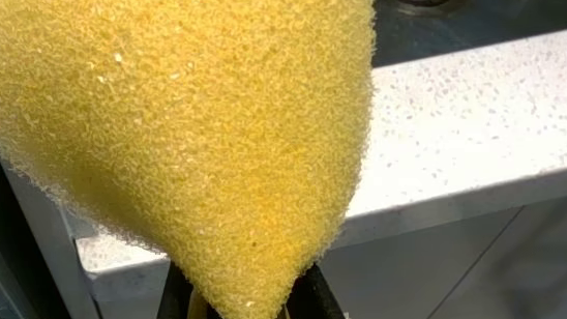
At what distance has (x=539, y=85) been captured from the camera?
46.0cm

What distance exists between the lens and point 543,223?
0.507 metres

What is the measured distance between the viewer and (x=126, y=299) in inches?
15.52

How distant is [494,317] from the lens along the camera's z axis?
682 millimetres

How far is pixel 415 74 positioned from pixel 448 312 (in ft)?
0.879

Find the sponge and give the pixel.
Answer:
(183, 78)

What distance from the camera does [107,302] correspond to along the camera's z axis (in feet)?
1.266

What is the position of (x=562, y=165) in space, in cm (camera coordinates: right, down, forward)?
(16.3, 0.5, 42.8)

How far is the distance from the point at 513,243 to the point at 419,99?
0.498 feet

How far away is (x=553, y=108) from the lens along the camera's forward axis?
1.481ft

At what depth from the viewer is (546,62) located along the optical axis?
0.472 m

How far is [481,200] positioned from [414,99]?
0.245ft

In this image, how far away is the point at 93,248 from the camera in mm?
356

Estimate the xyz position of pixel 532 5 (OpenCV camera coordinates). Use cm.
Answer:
(24.4, -15.0, 74.1)
